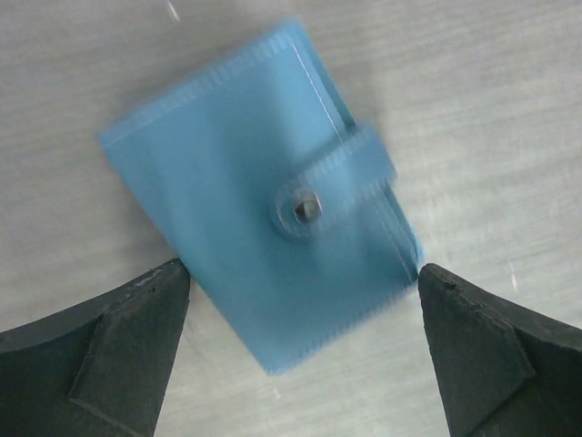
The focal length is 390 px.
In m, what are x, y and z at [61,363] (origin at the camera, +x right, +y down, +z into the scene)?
(-0.042, 0.027, 0.074)

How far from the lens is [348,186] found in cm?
13.2

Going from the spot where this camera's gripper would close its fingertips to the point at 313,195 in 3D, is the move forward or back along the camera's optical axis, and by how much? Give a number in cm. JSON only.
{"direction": "back", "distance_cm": 1.9}

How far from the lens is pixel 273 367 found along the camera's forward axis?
14.6cm

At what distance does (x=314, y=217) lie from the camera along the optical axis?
0.13 meters

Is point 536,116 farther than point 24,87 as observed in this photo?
Yes

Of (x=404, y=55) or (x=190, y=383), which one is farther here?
(x=190, y=383)

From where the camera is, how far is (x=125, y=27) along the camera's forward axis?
130 mm

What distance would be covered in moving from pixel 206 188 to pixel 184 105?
27 millimetres

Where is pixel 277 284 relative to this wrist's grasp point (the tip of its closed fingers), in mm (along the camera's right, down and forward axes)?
(-9, 4, -10)

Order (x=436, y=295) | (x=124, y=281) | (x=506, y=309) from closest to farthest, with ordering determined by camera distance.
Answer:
(x=506, y=309)
(x=436, y=295)
(x=124, y=281)

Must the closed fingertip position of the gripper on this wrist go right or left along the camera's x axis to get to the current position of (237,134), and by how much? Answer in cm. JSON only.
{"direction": "left", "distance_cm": 2.1}

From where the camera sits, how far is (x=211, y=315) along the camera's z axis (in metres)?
0.16

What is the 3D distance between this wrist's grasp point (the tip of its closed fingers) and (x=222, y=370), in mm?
58

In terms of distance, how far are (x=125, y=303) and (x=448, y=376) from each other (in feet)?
0.30

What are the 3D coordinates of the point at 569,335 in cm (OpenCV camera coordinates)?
(5.5, 2.3, 7.4)

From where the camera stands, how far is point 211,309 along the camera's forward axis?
0.516 feet

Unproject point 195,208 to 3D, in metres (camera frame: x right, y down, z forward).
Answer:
(-0.031, -0.003, 0.131)

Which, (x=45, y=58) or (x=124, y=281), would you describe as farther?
(x=124, y=281)

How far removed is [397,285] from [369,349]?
43 millimetres

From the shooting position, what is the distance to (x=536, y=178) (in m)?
0.16

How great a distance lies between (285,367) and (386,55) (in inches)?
4.73

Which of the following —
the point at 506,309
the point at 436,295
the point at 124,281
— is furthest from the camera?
the point at 124,281

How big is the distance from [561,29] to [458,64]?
4.4cm

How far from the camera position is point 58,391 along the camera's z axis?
7.3 centimetres

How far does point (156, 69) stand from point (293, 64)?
0.154 ft

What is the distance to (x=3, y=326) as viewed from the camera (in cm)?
14.9
